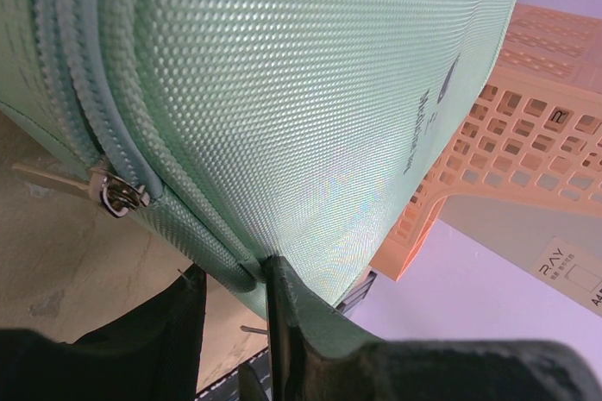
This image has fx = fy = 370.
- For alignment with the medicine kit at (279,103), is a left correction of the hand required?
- No.
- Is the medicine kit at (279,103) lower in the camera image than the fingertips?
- No.
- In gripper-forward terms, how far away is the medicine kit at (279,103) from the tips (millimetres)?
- Roughly 6 mm ahead of the tips.
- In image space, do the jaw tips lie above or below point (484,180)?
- In the camera image, the jaw tips are below point (484,180).
